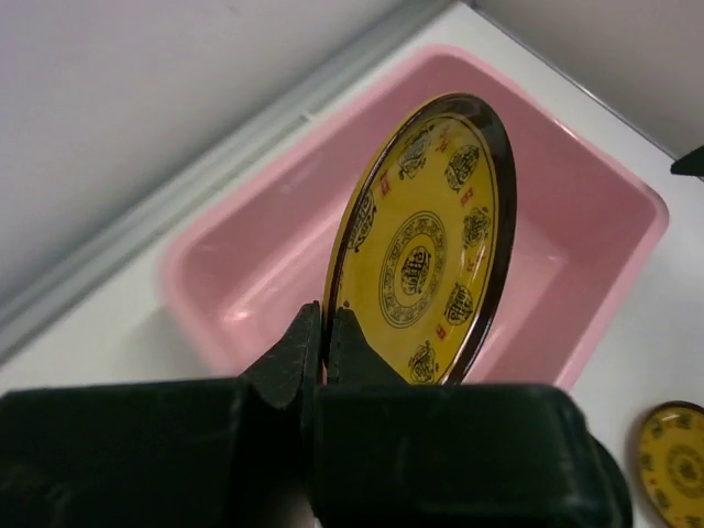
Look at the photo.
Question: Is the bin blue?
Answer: No, it's pink.

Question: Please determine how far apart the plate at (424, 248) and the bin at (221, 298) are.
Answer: ~307 mm.

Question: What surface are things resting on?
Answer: A white surface.

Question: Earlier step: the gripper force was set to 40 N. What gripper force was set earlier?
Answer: 40 N

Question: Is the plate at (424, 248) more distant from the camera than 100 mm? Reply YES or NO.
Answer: YES.

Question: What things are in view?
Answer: Two yellow patterned plates, a pink bin, black gripper fingers.

